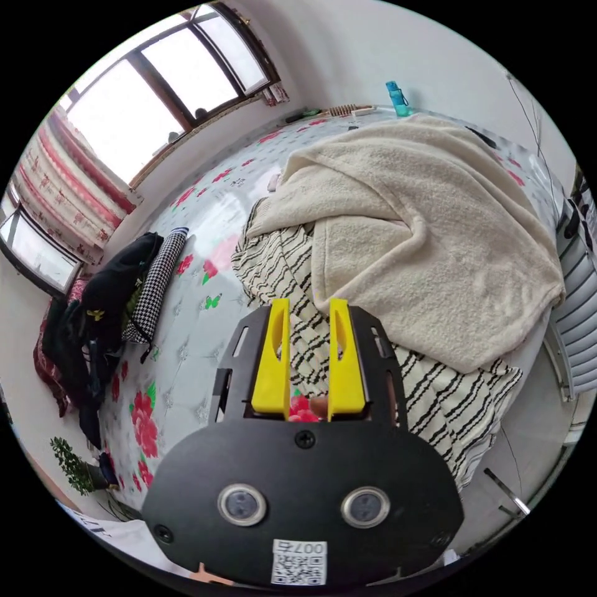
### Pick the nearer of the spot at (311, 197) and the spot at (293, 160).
the spot at (311, 197)

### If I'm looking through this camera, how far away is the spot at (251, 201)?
approx. 65.1 cm

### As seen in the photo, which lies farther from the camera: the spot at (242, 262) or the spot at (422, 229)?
the spot at (242, 262)

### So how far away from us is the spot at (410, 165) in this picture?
approx. 23.2 cm

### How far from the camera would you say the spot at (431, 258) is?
approx. 24.2 cm

